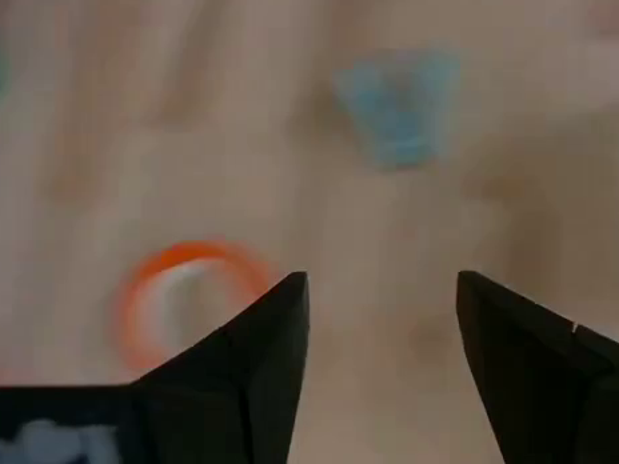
From this photo, how wide is the teal claw-shaped staple remover? Measure in millimeters. Use a full sentence.
Width-wise, the teal claw-shaped staple remover comes in at 50 millimeters.
Can you measure the teal claw-shaped staple remover located at (394, 106) to the orange-red tape roll located at (187, 311)? Measure in millimeters. Use a full sentence.
A string stretched from the teal claw-shaped staple remover to the orange-red tape roll would measure 141 millimeters.
